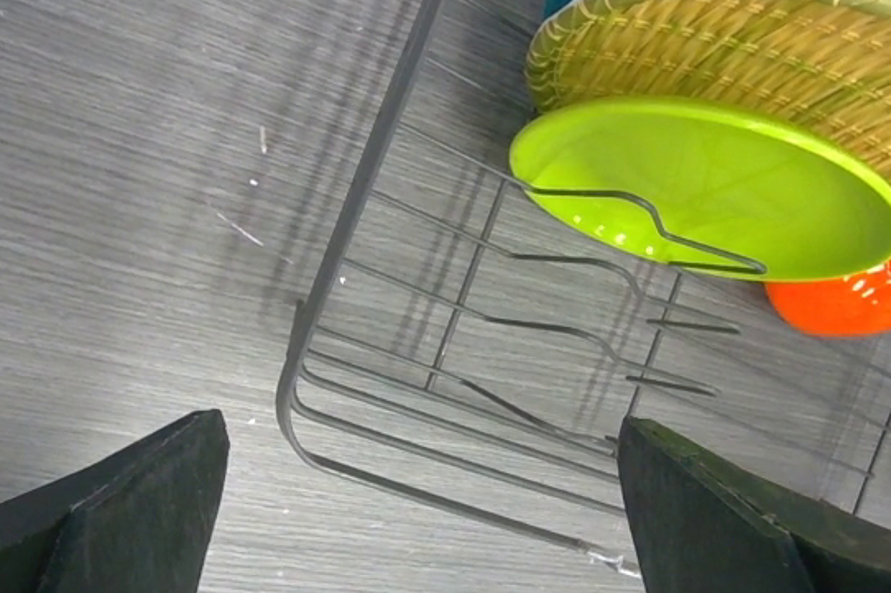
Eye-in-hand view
distance, fingertips to the dish rack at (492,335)	20 centimetres
jaw tip to the orange bowl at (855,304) distance	30 centimetres
camera depth of the lime green plate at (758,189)	26 centimetres
